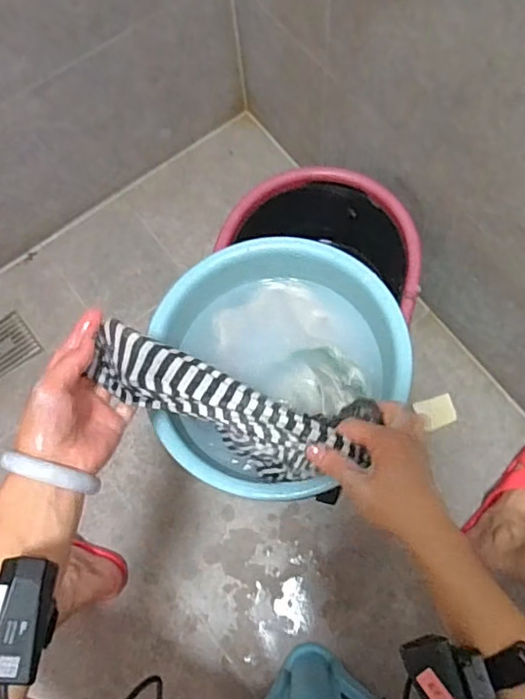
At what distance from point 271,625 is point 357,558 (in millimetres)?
163

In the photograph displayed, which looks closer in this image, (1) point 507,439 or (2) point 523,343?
(2) point 523,343

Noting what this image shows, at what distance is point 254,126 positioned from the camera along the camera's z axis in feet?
3.78

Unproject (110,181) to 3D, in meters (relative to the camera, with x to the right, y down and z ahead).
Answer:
(-0.269, -0.298, 1.073)

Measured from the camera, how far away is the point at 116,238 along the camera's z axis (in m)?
1.08

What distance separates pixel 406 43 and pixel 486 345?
45.0cm

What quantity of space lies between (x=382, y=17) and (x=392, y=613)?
0.79 metres

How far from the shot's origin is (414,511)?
433 millimetres

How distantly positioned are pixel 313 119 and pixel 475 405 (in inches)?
20.45

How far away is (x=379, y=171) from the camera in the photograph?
0.84 metres

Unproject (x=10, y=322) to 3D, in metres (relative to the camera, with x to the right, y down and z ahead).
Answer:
(-0.444, -0.045, 1.054)

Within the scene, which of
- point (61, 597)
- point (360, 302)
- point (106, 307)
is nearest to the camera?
point (360, 302)

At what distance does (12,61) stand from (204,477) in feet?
1.99

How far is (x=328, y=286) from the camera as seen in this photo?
0.66 m

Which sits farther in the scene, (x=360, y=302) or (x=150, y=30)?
(x=150, y=30)

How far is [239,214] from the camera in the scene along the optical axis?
0.81 m

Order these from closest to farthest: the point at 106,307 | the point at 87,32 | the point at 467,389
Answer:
the point at 87,32, the point at 467,389, the point at 106,307

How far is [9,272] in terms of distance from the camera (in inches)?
42.30

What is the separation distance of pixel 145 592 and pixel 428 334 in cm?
61.5

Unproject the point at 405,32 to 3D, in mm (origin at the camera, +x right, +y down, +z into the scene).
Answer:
(152, -333, 629)

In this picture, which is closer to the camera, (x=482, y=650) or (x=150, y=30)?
(x=482, y=650)

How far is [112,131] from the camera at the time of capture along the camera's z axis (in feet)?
3.23

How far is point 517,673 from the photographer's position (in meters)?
0.36
